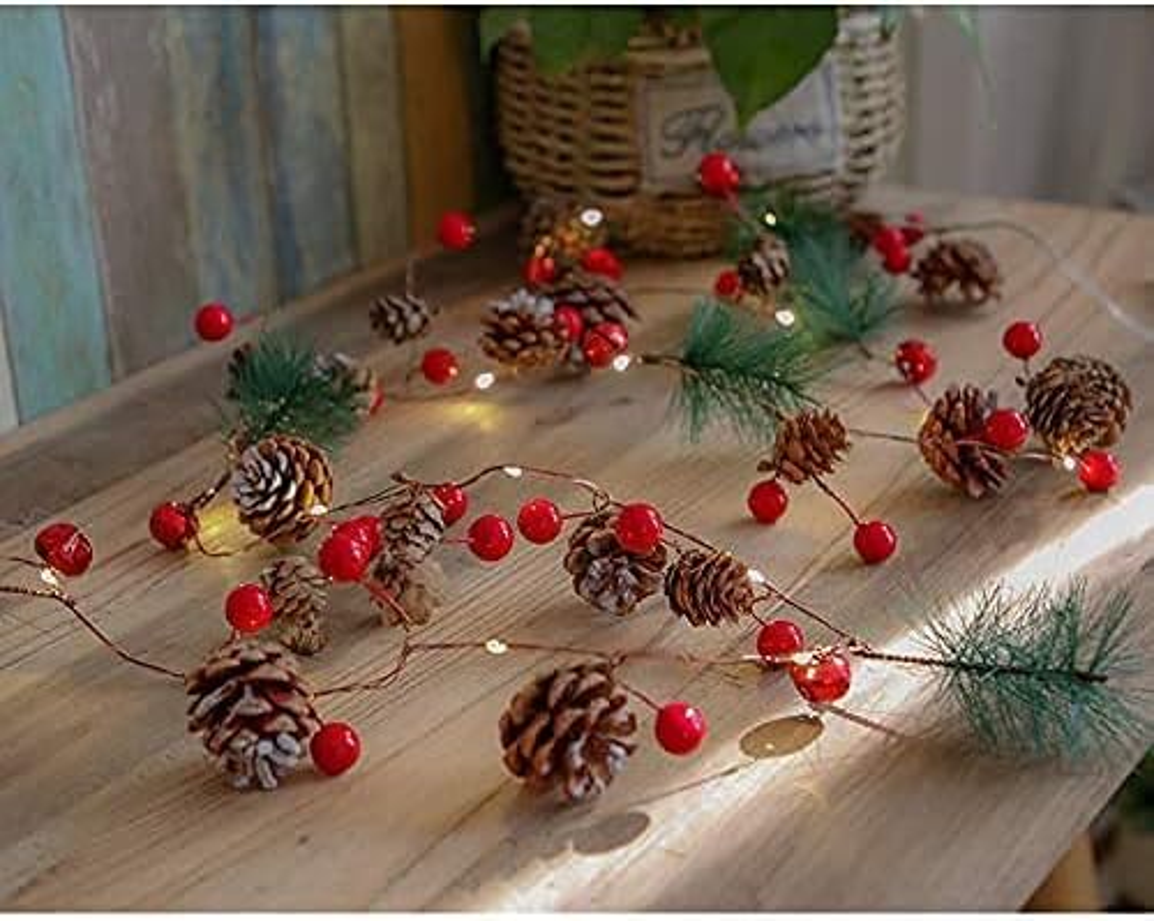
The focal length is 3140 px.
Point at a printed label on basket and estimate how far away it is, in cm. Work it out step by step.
Pixel: (714, 128)
Edge pixels: (640, 132), (841, 125)
Size in pixels = √((841 - 640)² + (132 - 125)²) = 201 px
Real size ≈ 8.2 cm
Distance = focal length · real size / size in pixels = 3140 · 8.2 / 201 = 128.1 cm
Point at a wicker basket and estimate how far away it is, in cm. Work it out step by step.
Pixel: (608, 141)
Edge pixels: (506, 146), (903, 114)
Size in pixels = √((903 - 506)² + (146 - 114)²) = 398 px
Real size ≈ 16.5 cm
Distance = focal length · real size / size in pixels = 3140 · 16.5 / 398 = 130.2 cm
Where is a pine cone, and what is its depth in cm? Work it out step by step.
Pixel: (252, 712)
Edge pixels: (234, 640), (273, 788)
Size in pixels = √((273 - 234)² + (788 - 640)²) = 153 px
Real size ≈ 4.6 cm
Distance = focal length · real size / size in pixels = 3140 · 4.6 / 153 = 94.4 cm
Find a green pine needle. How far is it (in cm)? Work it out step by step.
Pixel: (739, 372)
Edge pixels: (682, 347), (808, 402)
Size in pixels = √((808 - 682)² + (402 - 347)²) = 137 px
Real size ≈ 5.0 cm
Distance = focal length · real size / size in pixels = 3140 · 5.0 / 137 = 114.6 cm
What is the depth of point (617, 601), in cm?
101.8
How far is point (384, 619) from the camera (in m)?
1.025
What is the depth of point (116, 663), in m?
1.011
